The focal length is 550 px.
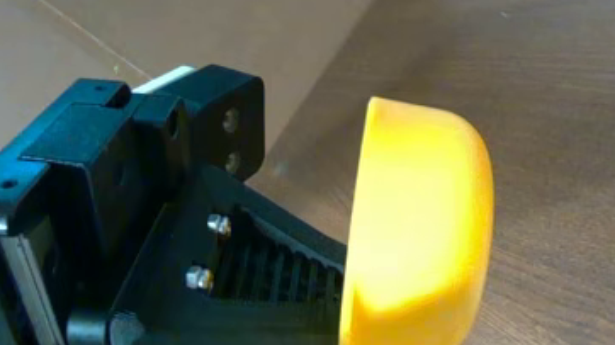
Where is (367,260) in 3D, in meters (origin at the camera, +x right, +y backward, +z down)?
(0.010, -0.092, 0.015)

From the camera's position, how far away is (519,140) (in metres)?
0.439

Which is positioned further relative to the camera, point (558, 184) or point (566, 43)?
point (566, 43)

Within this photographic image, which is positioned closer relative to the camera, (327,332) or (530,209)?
(327,332)

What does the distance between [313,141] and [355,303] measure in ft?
2.258

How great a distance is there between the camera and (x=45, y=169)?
0.378 feet

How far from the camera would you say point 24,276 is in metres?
0.112

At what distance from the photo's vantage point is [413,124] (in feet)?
0.335

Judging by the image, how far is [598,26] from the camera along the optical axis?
17.37 inches

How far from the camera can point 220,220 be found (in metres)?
0.150

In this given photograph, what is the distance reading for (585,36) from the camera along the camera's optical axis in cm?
44.8

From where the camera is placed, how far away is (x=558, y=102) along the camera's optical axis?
42.8 cm

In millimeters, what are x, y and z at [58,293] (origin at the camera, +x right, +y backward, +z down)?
(-52, -119, 26)

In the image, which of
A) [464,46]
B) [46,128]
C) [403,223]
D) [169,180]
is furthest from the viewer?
[464,46]

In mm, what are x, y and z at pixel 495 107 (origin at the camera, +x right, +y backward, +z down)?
(170, -490, -58)

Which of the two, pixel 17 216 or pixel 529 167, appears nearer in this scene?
pixel 17 216

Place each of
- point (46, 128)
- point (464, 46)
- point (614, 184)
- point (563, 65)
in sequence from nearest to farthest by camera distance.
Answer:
1. point (46, 128)
2. point (614, 184)
3. point (563, 65)
4. point (464, 46)

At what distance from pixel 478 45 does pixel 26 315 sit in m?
0.543

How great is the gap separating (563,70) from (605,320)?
229mm

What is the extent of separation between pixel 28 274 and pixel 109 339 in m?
0.022

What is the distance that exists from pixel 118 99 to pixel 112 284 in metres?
0.047

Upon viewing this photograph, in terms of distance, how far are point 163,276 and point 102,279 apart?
1.3 centimetres

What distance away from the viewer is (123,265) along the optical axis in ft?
0.426
